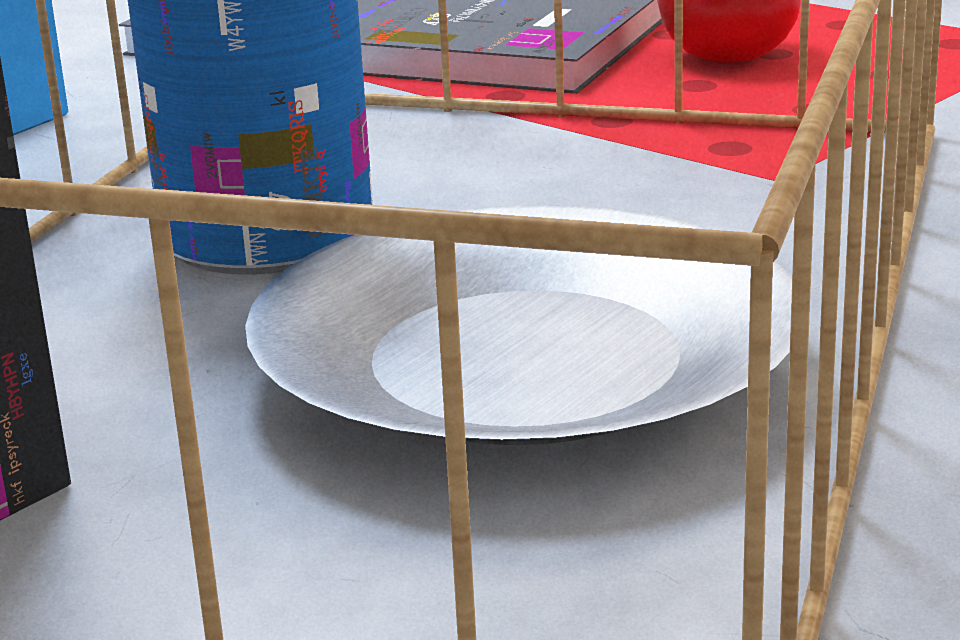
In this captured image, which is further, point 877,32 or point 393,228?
point 877,32

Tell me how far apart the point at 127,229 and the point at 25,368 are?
19.1cm

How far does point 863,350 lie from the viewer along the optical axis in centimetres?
44.9

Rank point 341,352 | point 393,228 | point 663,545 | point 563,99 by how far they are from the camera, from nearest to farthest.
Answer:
point 393,228 → point 663,545 → point 341,352 → point 563,99

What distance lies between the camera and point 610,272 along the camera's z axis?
532 millimetres

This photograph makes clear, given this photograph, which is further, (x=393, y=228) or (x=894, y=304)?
(x=894, y=304)

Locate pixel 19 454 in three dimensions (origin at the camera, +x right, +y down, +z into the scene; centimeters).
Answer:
(-11.5, 3.4, 42.8)

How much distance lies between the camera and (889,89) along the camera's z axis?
0.47m

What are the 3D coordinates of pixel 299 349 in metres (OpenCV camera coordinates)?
(-0.050, 0.008, 0.479)

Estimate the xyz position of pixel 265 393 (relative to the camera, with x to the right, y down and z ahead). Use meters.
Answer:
(-0.061, 0.021, 0.486)

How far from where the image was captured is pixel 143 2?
0.54 meters

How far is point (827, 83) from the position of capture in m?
0.31

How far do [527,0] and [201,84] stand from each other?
1.013ft

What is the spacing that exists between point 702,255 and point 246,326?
0.833ft

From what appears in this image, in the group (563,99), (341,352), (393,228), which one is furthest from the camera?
(563,99)

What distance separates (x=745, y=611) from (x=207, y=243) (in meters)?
0.32

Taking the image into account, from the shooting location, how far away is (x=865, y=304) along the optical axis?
44.4 centimetres

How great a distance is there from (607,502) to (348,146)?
0.613 ft

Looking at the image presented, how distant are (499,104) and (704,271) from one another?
8.27 inches

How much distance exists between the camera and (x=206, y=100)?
538mm

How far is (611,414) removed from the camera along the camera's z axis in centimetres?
45.1

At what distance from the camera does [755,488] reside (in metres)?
0.26

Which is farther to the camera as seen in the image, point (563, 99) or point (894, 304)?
point (563, 99)
